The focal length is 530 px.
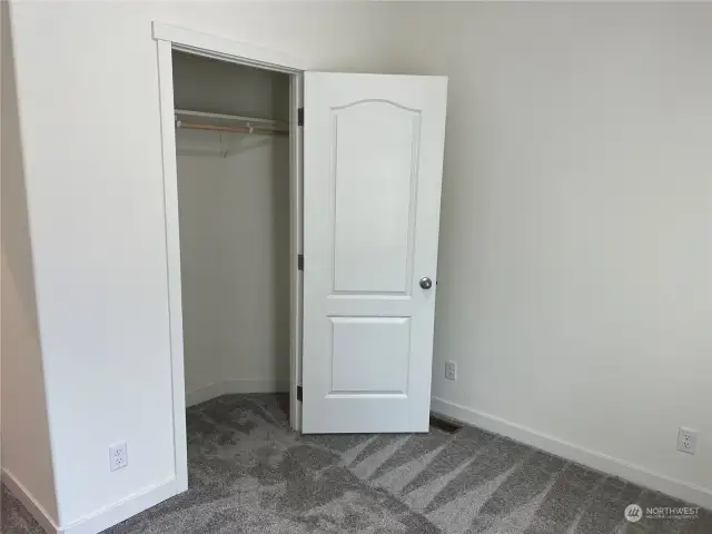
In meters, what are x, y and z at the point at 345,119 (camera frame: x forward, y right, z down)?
(2.74, -0.05, -0.76)

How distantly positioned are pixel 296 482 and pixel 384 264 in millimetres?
1178

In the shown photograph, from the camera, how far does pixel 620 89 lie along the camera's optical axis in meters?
2.45

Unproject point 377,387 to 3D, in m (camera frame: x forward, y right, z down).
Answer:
(3.02, 0.12, 0.68)

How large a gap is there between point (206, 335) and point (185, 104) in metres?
1.44

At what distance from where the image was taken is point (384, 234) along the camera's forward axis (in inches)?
112

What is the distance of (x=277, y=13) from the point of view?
257 cm

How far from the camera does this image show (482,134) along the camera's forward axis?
2928 millimetres

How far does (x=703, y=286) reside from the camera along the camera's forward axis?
2.32m

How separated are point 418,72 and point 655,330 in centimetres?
186

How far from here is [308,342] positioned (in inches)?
116

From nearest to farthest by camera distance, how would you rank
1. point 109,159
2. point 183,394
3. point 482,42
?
point 109,159
point 183,394
point 482,42

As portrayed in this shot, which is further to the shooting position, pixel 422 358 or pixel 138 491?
pixel 422 358

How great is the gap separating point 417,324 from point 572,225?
0.95 m

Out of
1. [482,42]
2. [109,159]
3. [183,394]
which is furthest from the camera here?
[482,42]

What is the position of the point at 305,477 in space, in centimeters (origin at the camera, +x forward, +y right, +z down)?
(258, -24, 102)

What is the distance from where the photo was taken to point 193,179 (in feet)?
10.6

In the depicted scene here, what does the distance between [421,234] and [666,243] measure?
1149 mm

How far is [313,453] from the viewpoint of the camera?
2.82m

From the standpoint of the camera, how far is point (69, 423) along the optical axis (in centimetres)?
205

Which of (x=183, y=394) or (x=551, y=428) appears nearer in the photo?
(x=183, y=394)

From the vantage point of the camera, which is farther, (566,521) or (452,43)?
(452,43)

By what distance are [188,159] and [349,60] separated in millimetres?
1110
